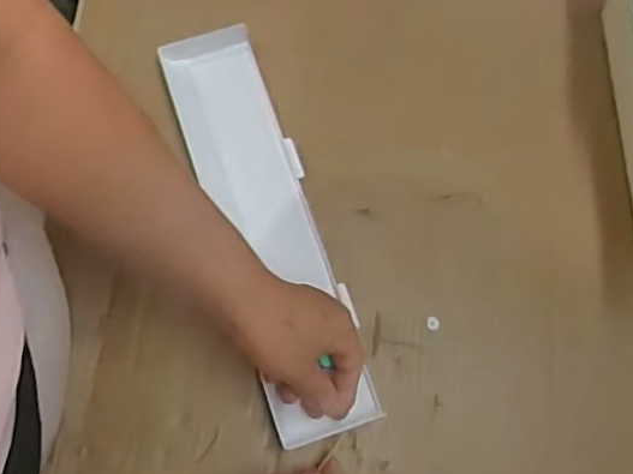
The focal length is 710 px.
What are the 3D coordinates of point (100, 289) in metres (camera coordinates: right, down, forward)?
(-0.154, 0.038, 0.505)

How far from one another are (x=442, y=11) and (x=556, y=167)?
168mm

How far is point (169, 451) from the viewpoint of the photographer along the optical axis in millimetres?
499

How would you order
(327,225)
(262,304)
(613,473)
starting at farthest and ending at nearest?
(327,225), (613,473), (262,304)

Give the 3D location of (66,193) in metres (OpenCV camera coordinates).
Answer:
(-0.123, -0.021, 0.348)

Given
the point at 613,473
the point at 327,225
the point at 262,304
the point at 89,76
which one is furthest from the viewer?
the point at 327,225

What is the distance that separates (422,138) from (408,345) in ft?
0.564

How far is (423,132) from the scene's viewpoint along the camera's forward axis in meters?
0.582

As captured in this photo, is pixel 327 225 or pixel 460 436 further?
pixel 327 225

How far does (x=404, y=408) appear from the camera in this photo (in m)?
0.512

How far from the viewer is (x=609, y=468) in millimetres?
487

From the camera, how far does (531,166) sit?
0.568m

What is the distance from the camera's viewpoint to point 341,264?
545 mm

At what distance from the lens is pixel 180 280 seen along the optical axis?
39.2 centimetres

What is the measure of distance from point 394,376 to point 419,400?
0.025 metres

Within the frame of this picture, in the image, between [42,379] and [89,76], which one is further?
[42,379]

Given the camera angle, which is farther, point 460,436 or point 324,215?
point 324,215

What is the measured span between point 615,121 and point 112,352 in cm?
43.8

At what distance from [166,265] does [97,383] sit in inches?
6.83

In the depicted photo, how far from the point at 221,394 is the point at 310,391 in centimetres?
7.8

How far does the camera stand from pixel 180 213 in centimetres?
37.8

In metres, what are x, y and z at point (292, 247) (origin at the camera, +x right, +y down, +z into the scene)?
(-0.019, 0.008, 0.545)

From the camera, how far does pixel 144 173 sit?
362mm
